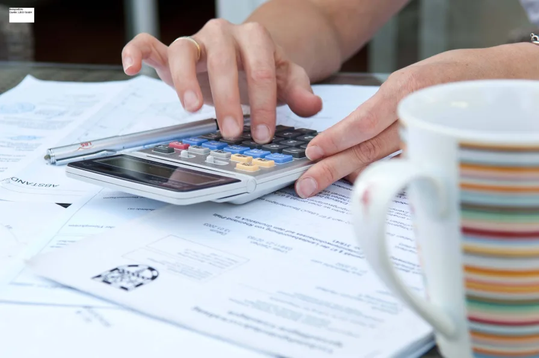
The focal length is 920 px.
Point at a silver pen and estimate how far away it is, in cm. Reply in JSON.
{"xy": [129, 142], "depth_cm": 58.9}
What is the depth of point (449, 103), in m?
0.375
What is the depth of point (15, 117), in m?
0.685
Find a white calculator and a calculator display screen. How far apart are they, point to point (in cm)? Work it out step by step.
White calculator: at (203, 168), depth ≈ 51.0 cm
Calculator display screen: at (153, 173), depth ≈ 49.6 cm
Offset across the image ≈ 2.6 cm
Depth offset = 51.0 − 49.6 = 1.4 cm
Total distance = √(offset across the image² + depth offset²) = √(2.6² + 1.4²) = 3.0 cm
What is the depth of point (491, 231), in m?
0.339
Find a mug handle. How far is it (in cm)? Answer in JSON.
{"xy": [374, 229], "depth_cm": 33.7}
